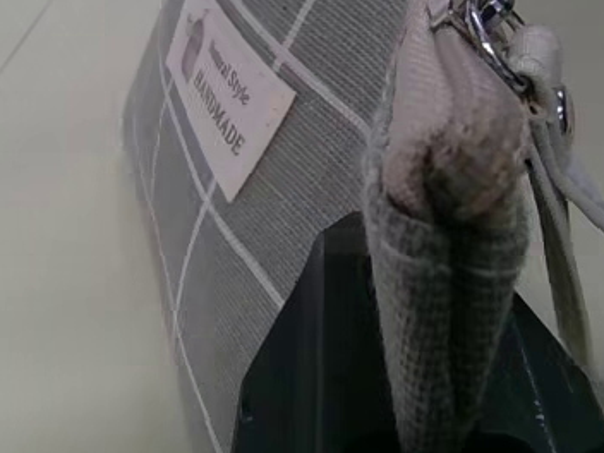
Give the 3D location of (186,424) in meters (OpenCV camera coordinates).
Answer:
(-0.027, 0.047, 0.166)

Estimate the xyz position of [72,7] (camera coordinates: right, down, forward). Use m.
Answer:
(-0.123, -0.118, 0.361)

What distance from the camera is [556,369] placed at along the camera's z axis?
0.066m

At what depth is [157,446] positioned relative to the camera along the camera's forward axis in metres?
0.166

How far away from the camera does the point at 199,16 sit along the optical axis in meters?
0.163

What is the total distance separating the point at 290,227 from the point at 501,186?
0.248 ft

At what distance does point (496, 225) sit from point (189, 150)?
0.387 ft

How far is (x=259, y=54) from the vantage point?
0.435 feet

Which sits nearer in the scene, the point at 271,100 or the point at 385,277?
the point at 385,277

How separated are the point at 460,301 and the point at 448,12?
0.039m

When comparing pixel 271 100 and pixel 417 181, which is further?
pixel 271 100

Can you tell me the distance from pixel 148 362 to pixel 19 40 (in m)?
0.255

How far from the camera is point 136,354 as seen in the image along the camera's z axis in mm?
189

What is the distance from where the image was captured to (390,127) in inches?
2.41

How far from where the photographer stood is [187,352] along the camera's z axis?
0.170m

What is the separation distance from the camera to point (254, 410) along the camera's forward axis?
0.067 meters

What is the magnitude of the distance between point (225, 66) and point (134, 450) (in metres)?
0.095

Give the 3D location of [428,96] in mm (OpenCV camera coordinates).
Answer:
(11, -12, 61)

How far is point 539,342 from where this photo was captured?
0.224ft

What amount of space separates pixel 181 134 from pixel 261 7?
4.8 centimetres
